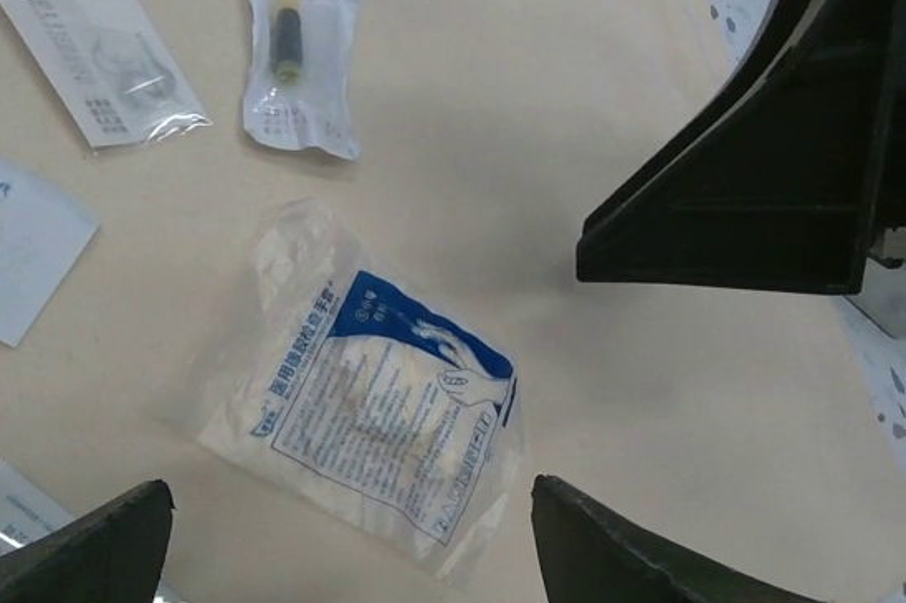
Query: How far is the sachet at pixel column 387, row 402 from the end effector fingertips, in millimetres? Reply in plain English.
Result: From the end effector fingertips to the sachet at pixel column 387, row 402 it is 95mm.
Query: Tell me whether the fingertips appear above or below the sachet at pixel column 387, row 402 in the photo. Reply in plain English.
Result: The fingertips appear below the sachet at pixel column 387, row 402 in the photo.
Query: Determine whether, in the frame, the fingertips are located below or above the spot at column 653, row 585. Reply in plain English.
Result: The fingertips appear above the spot at column 653, row 585 in the frame.
